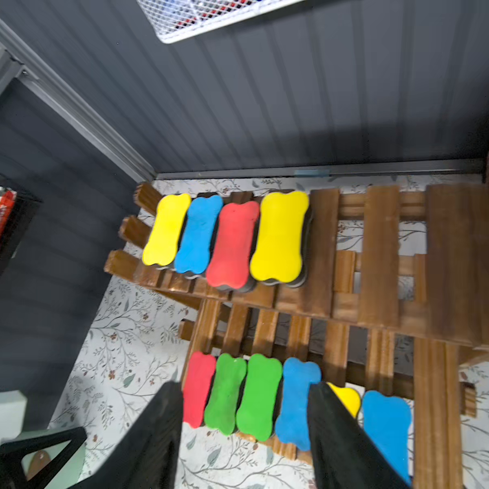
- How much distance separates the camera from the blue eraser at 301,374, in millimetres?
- I'd say 279 millimetres.
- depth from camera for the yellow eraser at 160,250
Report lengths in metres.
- Its depth is about 0.260 metres.
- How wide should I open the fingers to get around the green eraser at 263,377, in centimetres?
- About 3.5 centimetres across.
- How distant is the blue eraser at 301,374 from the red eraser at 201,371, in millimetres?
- About 120 millimetres, straight-line.
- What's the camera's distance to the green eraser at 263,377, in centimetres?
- The camera is 29.3 centimetres from the green eraser at 263,377.
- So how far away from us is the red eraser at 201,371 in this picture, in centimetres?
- 32.5 centimetres, roughly.
